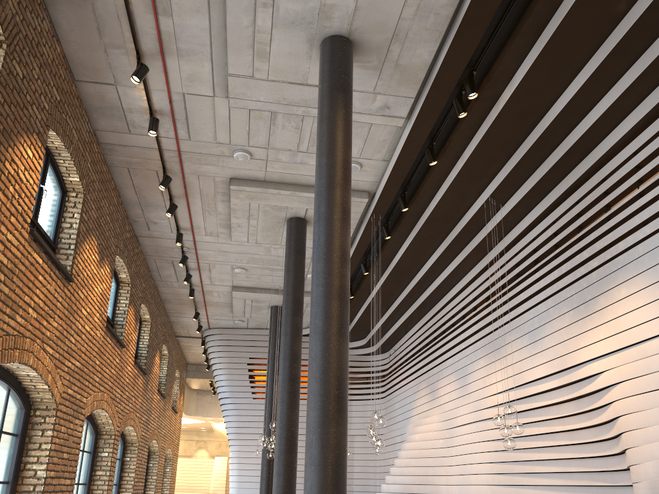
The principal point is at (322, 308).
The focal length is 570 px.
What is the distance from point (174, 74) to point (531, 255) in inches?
229

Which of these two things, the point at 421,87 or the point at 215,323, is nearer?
the point at 421,87

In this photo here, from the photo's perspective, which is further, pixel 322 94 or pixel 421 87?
pixel 421 87

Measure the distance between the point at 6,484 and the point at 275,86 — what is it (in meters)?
5.89

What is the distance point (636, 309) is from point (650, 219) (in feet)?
3.18

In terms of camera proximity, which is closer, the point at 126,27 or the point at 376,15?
the point at 376,15

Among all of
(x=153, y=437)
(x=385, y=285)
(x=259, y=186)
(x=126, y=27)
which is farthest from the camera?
(x=153, y=437)

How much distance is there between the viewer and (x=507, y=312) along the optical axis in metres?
9.32

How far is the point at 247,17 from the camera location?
5986 mm

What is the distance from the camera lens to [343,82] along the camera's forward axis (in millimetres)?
6012

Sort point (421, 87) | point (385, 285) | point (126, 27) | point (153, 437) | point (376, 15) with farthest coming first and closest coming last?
point (153, 437) > point (385, 285) > point (421, 87) > point (126, 27) > point (376, 15)

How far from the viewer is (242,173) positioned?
9.22 m

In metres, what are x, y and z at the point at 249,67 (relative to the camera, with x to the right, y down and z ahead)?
(-0.87, -2.84, 6.70)

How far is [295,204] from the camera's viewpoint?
9.88 meters

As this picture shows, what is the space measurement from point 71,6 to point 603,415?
25.1 ft

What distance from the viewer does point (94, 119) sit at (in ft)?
26.2

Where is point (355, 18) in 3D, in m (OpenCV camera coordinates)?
(0.34, -3.04, 5.95)

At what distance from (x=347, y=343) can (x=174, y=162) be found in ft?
17.2

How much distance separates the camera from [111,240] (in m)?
9.68

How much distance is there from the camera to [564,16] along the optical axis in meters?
5.55

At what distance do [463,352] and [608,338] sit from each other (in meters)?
4.43

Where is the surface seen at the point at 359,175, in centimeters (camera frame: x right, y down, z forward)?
(59, -215, 919)

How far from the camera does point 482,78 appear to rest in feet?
22.5
